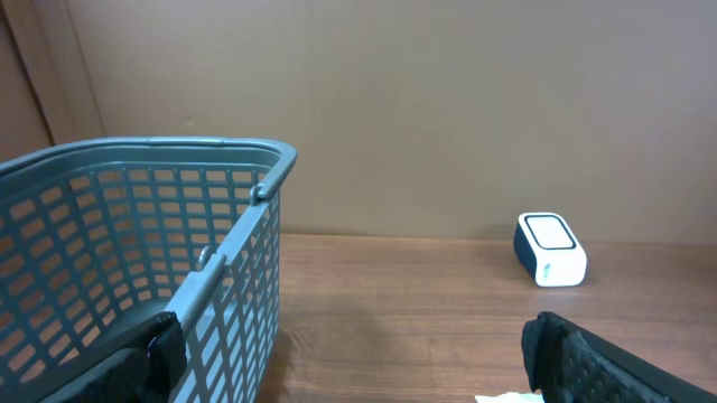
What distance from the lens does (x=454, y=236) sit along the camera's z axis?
2.553 feet

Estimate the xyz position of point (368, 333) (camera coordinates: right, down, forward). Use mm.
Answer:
(12, 193, 538)

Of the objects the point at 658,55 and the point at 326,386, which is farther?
the point at 658,55

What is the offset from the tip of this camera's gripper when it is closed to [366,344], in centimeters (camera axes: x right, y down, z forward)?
(1.1, 16.9, 42.3)

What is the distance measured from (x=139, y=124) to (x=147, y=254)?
0.331m

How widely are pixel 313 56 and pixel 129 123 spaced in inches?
15.72

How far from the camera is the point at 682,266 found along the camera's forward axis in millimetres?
679

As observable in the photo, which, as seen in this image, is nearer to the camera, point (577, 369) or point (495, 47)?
point (577, 369)

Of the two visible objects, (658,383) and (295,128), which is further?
(295,128)

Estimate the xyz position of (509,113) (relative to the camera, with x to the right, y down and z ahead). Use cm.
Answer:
(27.2, -16.2, 66.0)

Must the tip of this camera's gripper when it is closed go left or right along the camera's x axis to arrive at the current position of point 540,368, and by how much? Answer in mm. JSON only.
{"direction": "right", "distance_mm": 47}

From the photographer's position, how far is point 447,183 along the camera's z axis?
0.726 meters

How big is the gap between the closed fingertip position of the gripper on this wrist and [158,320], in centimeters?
4.8

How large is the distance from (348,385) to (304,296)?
0.188 metres

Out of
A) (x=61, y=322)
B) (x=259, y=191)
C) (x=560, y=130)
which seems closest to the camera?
(x=259, y=191)

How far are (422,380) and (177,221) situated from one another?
0.403m

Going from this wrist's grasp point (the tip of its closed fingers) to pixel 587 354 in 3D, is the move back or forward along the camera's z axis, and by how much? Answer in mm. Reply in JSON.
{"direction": "back", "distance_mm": 21}

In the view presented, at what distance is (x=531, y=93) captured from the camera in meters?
0.642

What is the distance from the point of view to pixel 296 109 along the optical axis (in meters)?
0.684

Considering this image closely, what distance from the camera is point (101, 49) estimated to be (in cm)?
66.2

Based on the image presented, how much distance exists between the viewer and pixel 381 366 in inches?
19.06

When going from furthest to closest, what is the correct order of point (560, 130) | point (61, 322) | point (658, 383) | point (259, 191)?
point (560, 130) > point (61, 322) > point (259, 191) > point (658, 383)

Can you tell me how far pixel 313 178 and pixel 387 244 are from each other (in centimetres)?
20.4

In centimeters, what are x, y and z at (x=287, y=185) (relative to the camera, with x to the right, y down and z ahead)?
(-15.0, -3.6, 75.4)

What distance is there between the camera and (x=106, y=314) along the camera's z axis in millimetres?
491

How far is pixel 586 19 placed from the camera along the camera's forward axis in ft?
1.922

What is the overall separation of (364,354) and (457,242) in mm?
351
